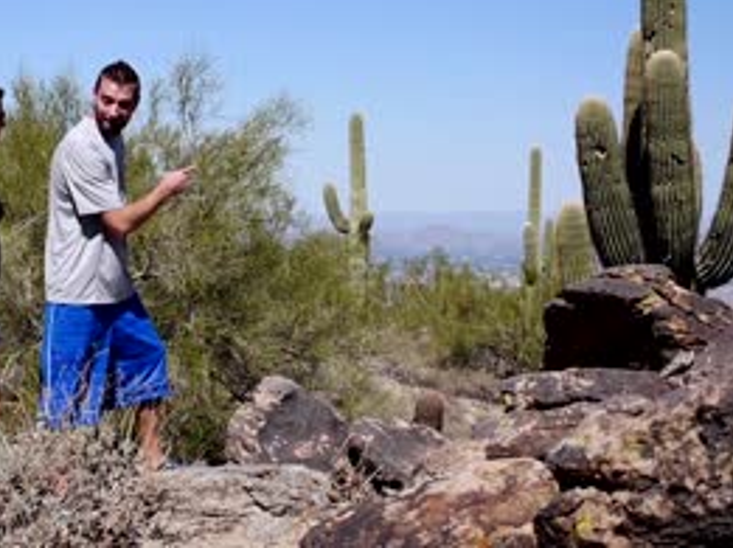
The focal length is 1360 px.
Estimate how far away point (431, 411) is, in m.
6.438
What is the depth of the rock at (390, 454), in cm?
493.4
